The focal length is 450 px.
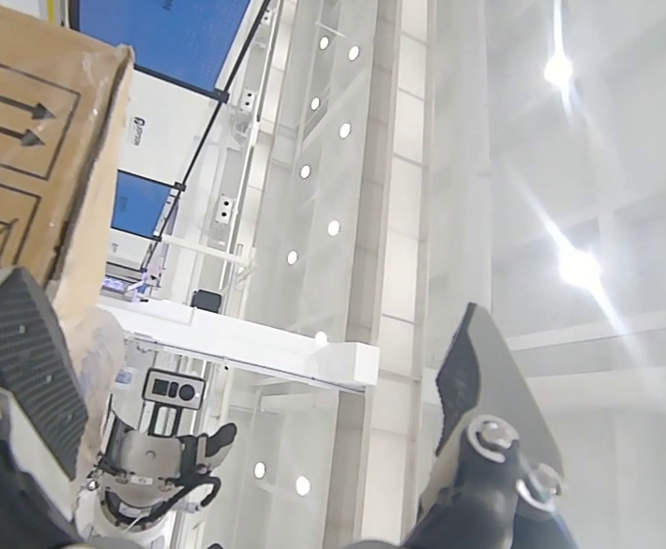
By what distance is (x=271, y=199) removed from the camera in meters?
7.545

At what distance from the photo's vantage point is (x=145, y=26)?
2.488 m

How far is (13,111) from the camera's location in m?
0.116

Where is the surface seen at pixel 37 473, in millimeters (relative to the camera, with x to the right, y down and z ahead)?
(-52, 36, 70)

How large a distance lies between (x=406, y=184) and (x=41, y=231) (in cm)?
613.8

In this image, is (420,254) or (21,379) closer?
(21,379)

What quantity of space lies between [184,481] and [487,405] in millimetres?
374

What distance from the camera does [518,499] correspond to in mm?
82

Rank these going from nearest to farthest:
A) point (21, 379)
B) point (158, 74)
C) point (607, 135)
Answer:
point (21, 379) < point (158, 74) < point (607, 135)

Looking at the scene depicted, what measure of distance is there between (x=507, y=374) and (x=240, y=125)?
25.107 feet

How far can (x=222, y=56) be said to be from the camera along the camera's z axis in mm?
2694

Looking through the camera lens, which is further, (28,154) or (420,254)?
(420,254)

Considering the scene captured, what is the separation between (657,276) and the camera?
161.41 inches

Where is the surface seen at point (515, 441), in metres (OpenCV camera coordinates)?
(0.033, 0.031, 0.088)

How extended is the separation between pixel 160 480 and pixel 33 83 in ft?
1.208

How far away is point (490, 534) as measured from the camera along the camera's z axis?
0.072 meters

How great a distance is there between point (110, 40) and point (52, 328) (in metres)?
3.166

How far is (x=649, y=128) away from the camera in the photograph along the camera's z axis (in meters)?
4.327

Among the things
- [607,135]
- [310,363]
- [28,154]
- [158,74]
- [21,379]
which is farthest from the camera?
[310,363]

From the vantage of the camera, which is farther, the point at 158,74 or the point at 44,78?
the point at 158,74

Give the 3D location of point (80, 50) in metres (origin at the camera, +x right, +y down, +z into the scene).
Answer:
(-0.080, -0.073, 0.130)

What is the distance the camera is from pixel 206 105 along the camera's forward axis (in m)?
3.064
